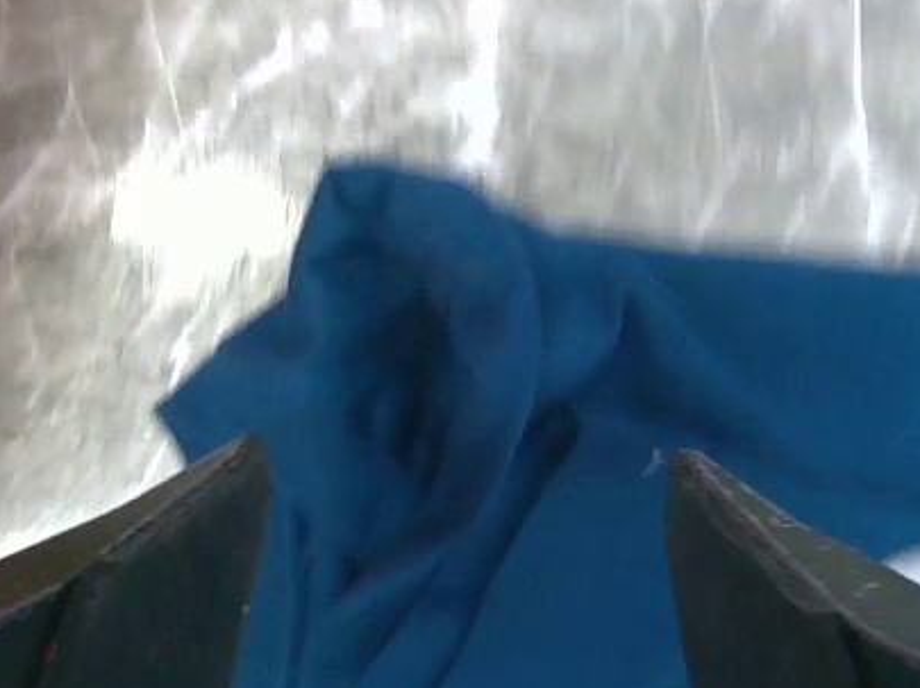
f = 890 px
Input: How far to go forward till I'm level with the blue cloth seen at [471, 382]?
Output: about 51 millimeters
